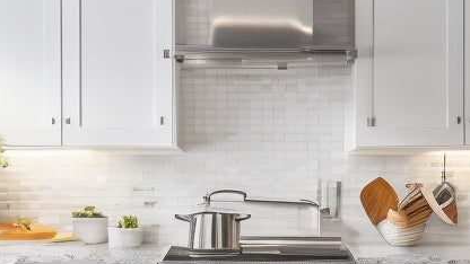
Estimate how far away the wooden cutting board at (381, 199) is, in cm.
445.5
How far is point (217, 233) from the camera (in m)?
4.06
